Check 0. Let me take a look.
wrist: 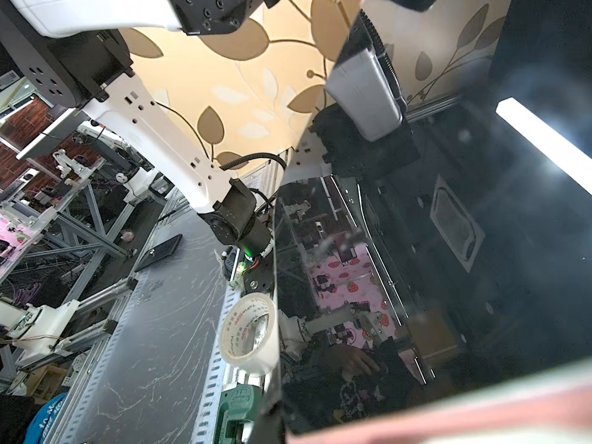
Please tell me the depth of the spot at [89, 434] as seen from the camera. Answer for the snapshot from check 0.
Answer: 53.5 centimeters.
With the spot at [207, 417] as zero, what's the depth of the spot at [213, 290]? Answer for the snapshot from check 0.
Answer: 16.9 centimeters.
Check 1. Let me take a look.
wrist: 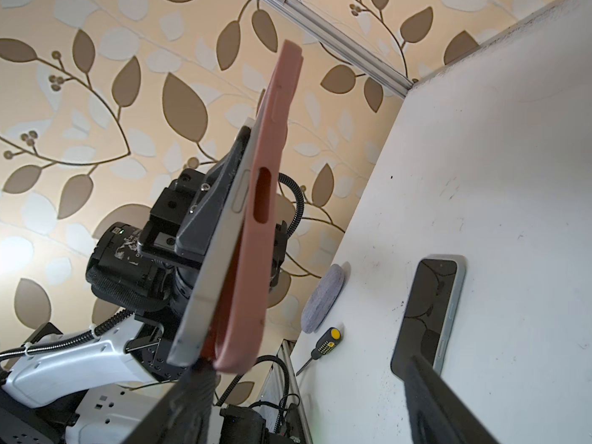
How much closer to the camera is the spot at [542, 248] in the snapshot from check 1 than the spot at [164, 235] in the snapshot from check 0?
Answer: 64.3 centimeters.
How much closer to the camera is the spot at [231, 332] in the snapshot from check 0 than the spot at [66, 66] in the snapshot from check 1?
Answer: 21.0 centimeters.
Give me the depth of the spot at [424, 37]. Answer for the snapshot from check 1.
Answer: 57.3 centimeters.
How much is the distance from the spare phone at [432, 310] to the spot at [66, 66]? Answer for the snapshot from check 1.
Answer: 84.7 centimeters.
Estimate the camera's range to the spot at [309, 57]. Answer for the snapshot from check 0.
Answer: 61.6 centimeters.
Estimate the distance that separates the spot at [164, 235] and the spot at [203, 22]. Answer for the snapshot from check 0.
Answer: 79.0 centimeters.
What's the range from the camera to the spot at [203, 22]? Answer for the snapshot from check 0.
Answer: 20.7 centimeters.
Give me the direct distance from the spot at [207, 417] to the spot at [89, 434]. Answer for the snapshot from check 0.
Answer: 29.5 centimeters.
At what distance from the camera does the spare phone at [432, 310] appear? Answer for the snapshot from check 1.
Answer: 34.0 centimeters.
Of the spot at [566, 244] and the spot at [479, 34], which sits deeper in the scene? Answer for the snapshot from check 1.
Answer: The spot at [479, 34].
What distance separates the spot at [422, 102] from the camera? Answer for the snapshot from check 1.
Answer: 60.4 centimeters.
